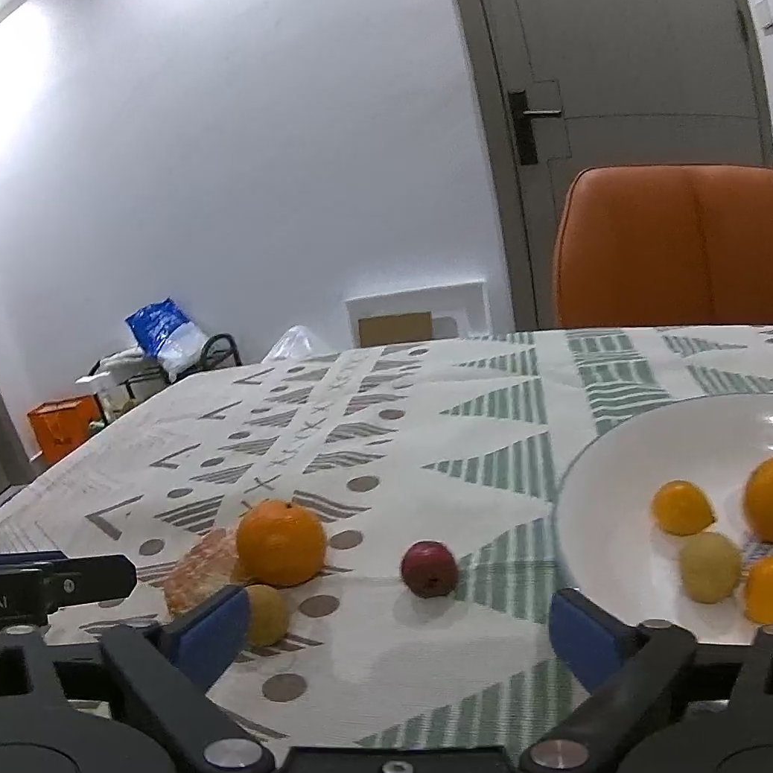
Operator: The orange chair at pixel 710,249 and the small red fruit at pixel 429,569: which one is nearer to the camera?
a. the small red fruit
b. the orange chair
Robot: a
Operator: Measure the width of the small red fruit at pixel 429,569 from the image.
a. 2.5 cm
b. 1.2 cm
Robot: a
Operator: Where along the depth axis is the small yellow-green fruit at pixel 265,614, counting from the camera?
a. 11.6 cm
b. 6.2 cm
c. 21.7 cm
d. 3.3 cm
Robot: c
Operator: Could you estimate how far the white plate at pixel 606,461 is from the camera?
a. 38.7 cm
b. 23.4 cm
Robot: b
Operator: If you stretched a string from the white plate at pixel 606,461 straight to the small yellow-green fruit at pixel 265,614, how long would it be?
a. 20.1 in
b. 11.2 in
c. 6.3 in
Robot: c
